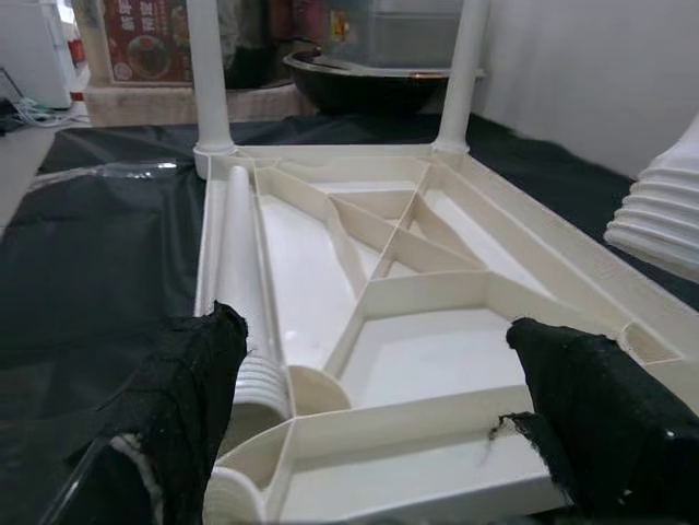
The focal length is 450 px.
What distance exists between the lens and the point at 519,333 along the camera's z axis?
10.1cm

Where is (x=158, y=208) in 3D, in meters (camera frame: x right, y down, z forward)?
(-0.217, -0.061, 0.495)

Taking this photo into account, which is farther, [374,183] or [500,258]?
[374,183]

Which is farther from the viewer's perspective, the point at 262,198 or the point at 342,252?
the point at 262,198

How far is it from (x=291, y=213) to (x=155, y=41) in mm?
788

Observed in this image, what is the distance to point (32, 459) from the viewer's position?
0.234 m

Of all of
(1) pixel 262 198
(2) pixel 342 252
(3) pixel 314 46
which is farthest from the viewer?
(3) pixel 314 46

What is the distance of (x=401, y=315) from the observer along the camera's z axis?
343 millimetres

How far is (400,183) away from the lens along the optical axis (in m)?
0.586

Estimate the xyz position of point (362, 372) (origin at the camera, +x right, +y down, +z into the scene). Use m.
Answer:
(0.006, 0.071, 0.290)

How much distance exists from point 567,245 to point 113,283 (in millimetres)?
397

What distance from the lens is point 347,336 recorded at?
300 millimetres

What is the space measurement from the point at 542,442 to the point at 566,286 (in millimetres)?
325

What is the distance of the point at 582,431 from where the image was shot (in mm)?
78

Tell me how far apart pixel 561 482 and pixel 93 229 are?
1.566 feet

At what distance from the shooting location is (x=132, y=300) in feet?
1.157

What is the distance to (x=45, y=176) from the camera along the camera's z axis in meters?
0.553

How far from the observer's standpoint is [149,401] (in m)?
0.064

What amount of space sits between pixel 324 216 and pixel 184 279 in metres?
0.161

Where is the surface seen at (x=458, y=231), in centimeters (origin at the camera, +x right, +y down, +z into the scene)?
(11.0, -3.3, 46.6)

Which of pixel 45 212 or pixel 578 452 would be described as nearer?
pixel 578 452

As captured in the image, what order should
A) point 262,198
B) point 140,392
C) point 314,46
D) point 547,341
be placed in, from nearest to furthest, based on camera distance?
point 140,392
point 547,341
point 262,198
point 314,46

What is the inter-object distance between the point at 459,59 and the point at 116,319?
51.8 centimetres
